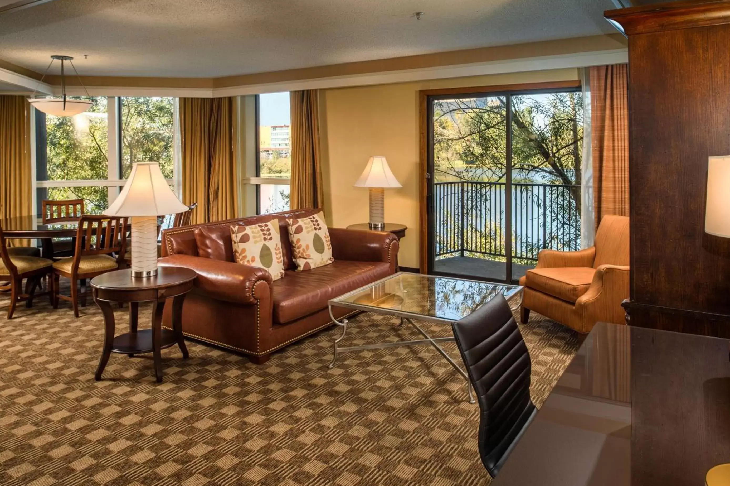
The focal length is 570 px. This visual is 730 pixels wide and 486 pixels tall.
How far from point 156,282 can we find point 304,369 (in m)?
1.03

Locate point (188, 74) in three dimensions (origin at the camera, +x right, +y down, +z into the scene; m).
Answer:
(-2.21, -2.11, 7.16)

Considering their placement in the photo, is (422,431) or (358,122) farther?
(358,122)

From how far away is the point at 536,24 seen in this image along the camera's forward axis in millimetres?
4604

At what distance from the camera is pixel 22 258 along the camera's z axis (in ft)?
16.3

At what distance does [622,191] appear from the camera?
5.08 m

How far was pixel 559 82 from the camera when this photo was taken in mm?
5367

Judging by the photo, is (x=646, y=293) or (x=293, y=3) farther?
(x=293, y=3)

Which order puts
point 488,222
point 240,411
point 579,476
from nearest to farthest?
point 579,476, point 240,411, point 488,222

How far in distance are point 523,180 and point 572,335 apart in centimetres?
200

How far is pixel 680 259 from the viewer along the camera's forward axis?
2439 millimetres

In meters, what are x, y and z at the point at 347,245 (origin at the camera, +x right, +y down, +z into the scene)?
(-0.16, 0.02, 5.05)

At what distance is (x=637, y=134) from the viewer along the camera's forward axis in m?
2.46

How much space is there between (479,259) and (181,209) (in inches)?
142

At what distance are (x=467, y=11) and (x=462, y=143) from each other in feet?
6.43

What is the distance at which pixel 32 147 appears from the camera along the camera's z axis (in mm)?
7496

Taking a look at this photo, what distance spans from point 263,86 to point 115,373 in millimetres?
4474

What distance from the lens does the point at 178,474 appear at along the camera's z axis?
7.75 feet

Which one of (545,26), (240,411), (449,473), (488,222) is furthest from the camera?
(488,222)

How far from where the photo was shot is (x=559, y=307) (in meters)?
4.08

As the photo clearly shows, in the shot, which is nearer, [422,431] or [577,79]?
[422,431]

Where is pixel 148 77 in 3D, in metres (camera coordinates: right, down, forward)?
(-2.79, -2.13, 7.36)

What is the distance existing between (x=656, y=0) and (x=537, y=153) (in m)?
2.17
